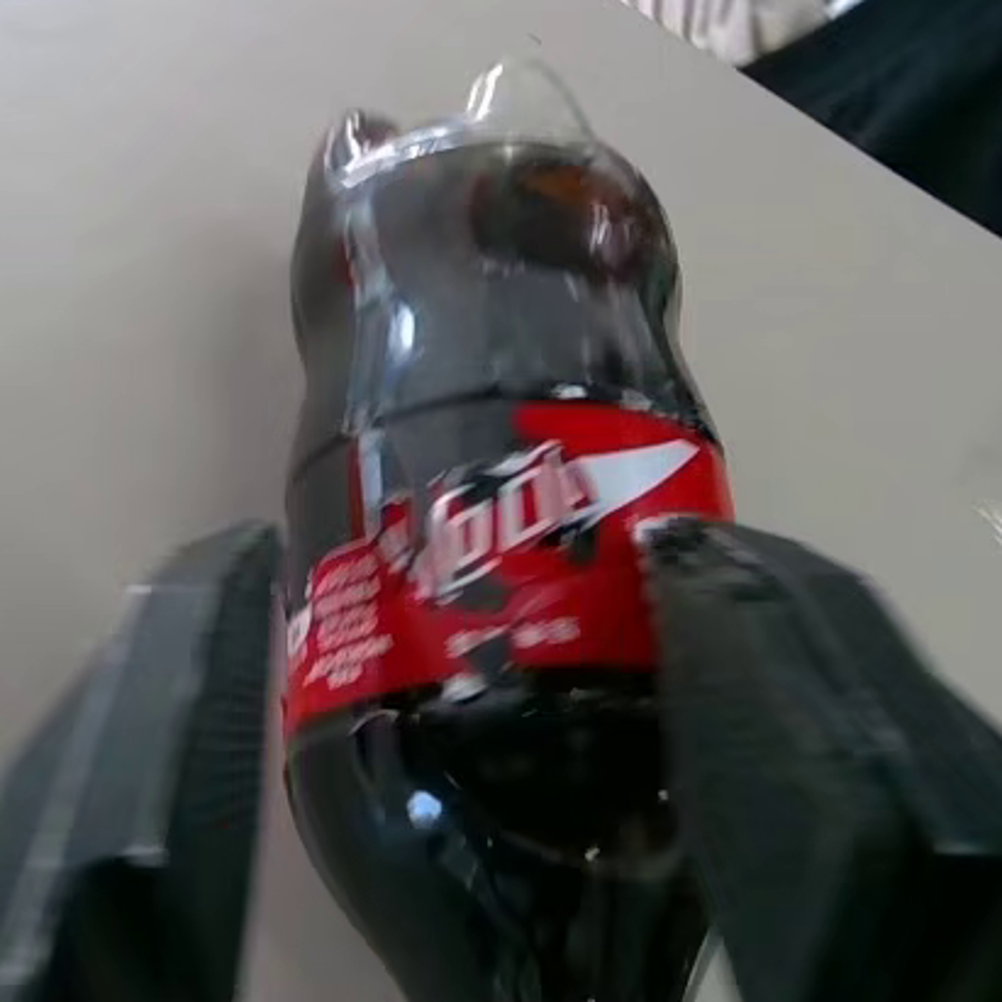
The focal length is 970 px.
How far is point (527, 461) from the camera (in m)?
0.101
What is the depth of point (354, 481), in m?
0.109
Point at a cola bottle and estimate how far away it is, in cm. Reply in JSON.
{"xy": [501, 422], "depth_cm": 10.5}
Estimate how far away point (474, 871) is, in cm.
8.5
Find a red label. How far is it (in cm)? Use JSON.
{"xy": [540, 525], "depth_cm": 9.7}
